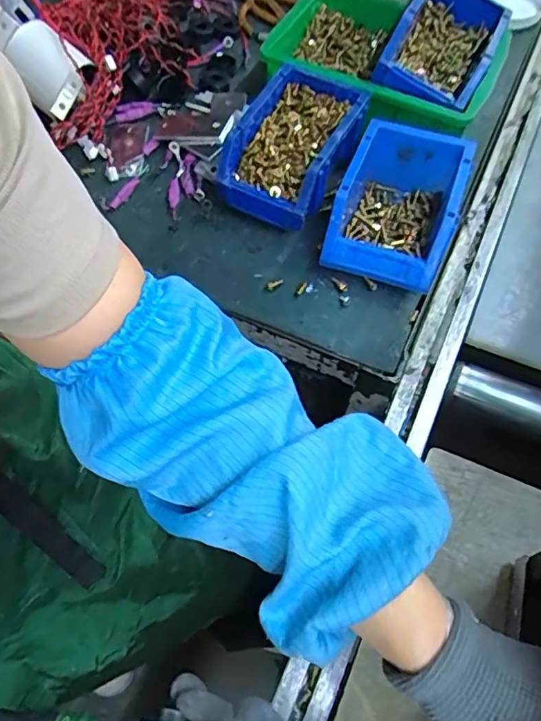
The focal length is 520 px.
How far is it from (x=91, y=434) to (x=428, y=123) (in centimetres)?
48.4

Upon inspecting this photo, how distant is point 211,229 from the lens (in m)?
0.57

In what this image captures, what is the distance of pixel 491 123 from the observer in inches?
26.72

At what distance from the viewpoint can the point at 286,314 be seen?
0.52 m

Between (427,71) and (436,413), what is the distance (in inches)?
15.13

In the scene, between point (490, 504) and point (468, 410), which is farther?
point (468, 410)

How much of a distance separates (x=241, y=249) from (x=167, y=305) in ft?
0.99

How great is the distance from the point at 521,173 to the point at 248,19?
1.428 feet

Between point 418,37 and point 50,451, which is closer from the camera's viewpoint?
point 50,451

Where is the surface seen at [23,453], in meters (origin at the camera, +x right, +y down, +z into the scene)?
(-0.208, 0.078, 0.432)

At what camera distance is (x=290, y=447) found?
26.0cm

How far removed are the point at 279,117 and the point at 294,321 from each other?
231mm

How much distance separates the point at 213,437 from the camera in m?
0.27

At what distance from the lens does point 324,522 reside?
254 mm

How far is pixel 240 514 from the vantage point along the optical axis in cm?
25.8

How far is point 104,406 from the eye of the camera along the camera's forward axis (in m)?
0.25

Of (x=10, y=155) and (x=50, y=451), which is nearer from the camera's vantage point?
(x=10, y=155)

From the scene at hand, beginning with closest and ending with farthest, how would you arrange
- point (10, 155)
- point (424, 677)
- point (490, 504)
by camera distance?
point (10, 155), point (424, 677), point (490, 504)

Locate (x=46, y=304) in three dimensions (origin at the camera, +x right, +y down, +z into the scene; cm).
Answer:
(-9.8, -2.4, 22.8)

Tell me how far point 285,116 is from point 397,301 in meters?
0.24

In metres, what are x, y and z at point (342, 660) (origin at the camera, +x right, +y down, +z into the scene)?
(0.052, 0.220, 0.371)

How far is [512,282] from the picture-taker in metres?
0.57

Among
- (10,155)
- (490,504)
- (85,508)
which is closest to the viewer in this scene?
(10,155)
